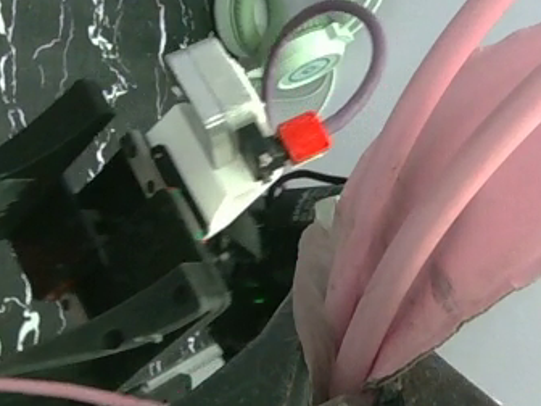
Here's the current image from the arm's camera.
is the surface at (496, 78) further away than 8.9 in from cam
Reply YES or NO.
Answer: NO
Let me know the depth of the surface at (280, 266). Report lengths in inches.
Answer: 14.7 in
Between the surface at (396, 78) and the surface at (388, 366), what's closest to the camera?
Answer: The surface at (388, 366)
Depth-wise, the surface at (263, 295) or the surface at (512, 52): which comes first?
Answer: The surface at (512, 52)
